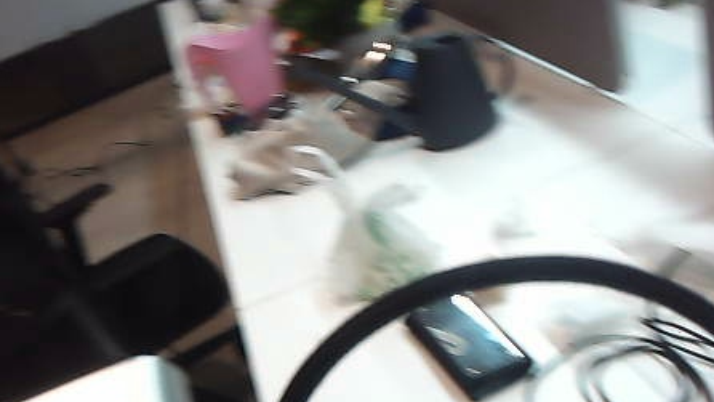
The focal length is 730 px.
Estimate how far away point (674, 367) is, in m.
0.728
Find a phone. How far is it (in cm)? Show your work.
Position in the image: (482, 359)
Edges: (442, 368), (494, 320)
Apparent size = √((494 - 442)² + (368 - 320)²) = 71 px
Physical size ≈ 8.4 cm
Depth = focal length · physical size / apparent size = 730 · 8.4 / 71 = 86.4 cm
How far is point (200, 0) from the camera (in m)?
2.813
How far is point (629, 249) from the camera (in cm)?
89.5
